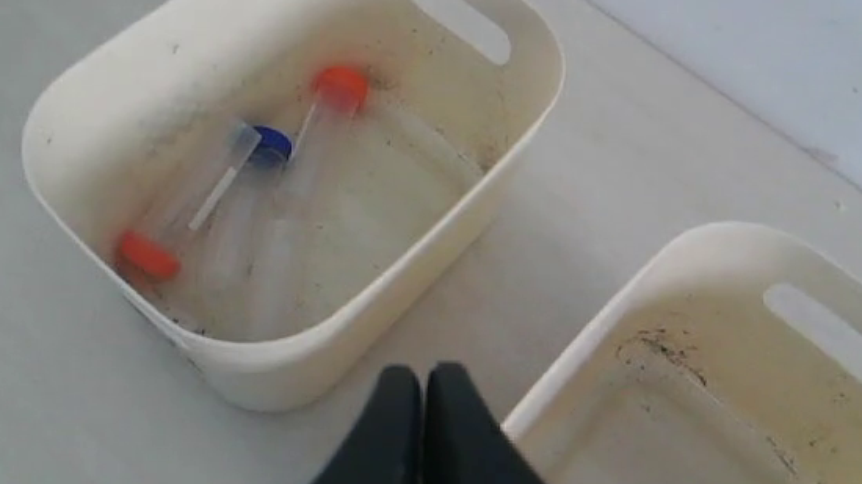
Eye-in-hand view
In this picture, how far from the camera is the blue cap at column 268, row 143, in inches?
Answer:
18.9 in
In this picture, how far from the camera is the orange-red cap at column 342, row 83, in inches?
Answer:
20.5 in
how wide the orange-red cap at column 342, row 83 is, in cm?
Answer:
3.8 cm
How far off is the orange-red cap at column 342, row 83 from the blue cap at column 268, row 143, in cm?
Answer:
7.3 cm
